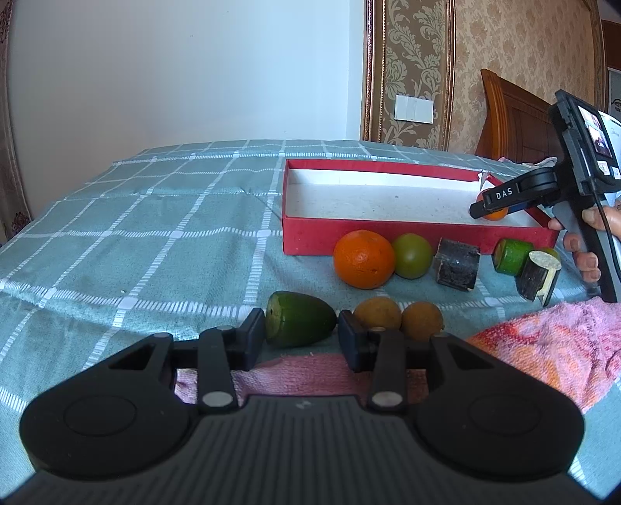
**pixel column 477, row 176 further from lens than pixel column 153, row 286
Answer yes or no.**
yes

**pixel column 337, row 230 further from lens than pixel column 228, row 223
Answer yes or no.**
no

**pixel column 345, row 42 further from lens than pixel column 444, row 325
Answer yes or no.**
yes

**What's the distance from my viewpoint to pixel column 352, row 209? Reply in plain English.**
It's roughly 312 millimeters from the lens.

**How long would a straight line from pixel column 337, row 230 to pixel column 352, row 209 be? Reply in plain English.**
About 100 millimeters, straight-line.

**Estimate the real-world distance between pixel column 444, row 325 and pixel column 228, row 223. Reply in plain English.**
Roughly 215 millimeters in a straight line.

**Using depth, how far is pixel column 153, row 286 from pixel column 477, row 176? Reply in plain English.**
Around 455 millimeters.

